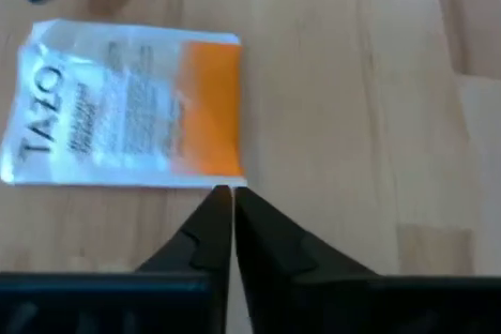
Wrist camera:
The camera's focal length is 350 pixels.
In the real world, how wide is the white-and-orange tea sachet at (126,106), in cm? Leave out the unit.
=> 8.2
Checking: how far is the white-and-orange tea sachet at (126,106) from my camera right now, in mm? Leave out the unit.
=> 127
